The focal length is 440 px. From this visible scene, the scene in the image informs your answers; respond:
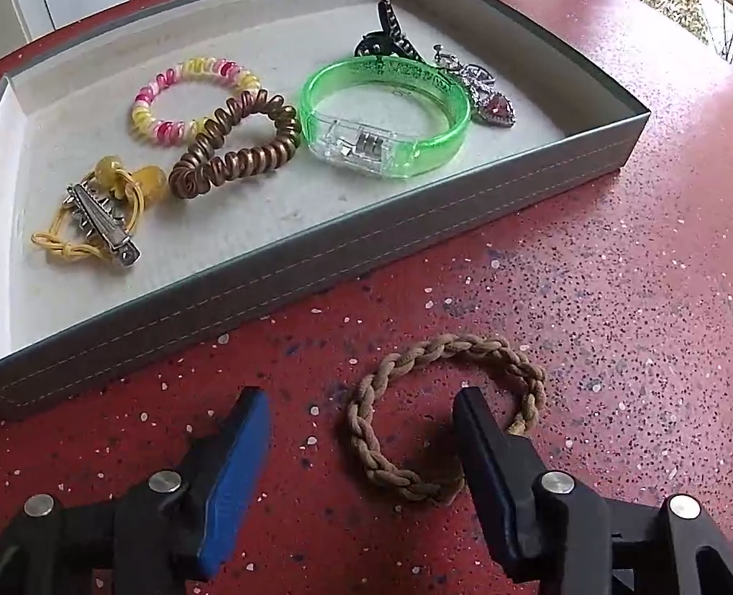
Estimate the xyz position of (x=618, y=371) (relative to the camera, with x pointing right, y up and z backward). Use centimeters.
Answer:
(8.8, -2.7, -13.6)

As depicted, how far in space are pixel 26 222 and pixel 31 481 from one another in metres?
0.118

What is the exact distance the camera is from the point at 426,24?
247 mm

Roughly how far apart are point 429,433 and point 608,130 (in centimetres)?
13.4

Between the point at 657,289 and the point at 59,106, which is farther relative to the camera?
the point at 59,106

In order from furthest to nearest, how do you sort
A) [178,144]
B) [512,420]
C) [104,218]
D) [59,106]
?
[59,106]
[178,144]
[104,218]
[512,420]

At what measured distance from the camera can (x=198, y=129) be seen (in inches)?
6.87

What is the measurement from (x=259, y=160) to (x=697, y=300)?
189mm

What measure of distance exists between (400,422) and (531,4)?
1.150ft

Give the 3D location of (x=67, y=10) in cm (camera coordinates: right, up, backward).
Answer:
(-77.0, 73.4, -76.8)

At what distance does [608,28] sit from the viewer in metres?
0.287

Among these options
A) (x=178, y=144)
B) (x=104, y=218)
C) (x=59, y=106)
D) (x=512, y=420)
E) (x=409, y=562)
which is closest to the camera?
(x=409, y=562)

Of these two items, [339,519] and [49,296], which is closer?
[339,519]

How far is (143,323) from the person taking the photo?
0.111 metres

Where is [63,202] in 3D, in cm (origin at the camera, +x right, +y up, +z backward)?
(-13.2, 4.0, -15.7)

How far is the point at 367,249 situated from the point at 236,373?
5.6cm

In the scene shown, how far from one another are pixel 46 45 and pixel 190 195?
0.299m

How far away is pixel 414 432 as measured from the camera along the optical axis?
12.5 centimetres

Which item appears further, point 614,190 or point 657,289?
point 614,190

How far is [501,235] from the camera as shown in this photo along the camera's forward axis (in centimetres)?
16.4

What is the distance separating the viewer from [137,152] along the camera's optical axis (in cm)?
17.8

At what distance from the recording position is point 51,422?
119 mm

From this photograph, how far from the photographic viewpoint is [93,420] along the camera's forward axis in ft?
0.399
